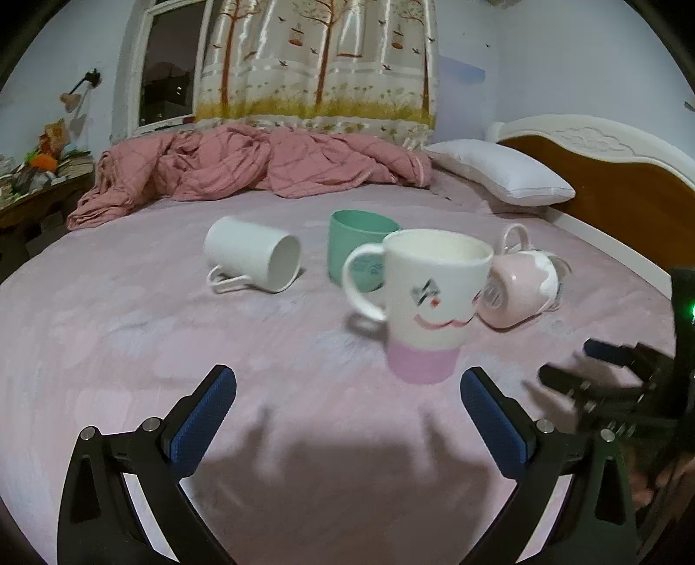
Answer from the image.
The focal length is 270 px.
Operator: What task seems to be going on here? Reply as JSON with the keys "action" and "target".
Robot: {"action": "pick up or rearrange", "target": "mugs"}
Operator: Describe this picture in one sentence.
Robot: An open two-fingered gripper reaches toward four mugs on a bed with a pink sheet, with a bunched-up quilt, a pillow and a patterned curtain behind them, and part of another gripper at the right.
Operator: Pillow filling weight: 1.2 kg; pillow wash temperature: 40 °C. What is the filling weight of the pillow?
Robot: 1.2 kg
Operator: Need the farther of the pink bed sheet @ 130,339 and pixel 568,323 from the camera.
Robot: Pixel 568,323.
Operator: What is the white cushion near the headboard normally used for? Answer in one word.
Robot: Sleeping
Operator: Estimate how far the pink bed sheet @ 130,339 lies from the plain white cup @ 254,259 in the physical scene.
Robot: About 192 millimetres.
